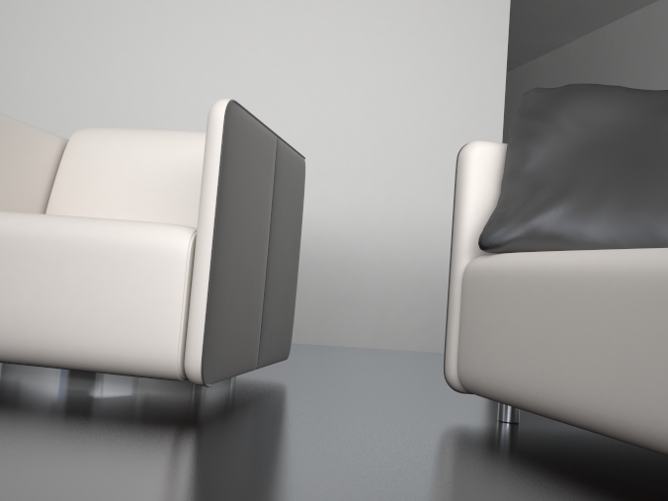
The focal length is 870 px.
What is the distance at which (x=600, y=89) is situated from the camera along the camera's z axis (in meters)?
2.08

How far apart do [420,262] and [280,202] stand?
2.00m

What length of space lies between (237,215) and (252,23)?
7.67 feet

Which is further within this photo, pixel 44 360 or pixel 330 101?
pixel 330 101

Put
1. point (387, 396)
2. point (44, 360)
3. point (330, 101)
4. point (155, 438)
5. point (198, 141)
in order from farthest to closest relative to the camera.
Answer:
point (330, 101) → point (198, 141) → point (387, 396) → point (44, 360) → point (155, 438)

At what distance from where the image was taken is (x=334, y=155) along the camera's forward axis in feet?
13.5

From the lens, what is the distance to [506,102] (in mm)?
7567

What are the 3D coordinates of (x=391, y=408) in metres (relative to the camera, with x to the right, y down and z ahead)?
(0.14, 0.37, 2.10)

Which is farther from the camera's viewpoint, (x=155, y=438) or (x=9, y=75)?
(x=9, y=75)

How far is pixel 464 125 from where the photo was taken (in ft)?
14.1

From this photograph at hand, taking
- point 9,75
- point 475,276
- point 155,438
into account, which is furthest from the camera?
point 9,75

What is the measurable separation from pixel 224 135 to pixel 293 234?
76 cm

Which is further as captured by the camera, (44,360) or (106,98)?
(106,98)

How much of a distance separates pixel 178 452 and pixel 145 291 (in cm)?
51

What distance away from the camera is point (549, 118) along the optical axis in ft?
6.77

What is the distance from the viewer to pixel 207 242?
1.80 meters

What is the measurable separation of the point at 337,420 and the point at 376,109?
2574 millimetres

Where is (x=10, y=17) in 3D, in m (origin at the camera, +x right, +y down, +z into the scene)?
(-1.43, -1.03, 3.75)

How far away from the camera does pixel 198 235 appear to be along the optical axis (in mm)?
1814

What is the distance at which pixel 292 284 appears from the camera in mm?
2565

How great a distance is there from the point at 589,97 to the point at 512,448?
88cm

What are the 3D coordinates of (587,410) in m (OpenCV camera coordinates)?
(0.44, 0.28, 1.55)

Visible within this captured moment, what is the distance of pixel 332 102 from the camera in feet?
13.6
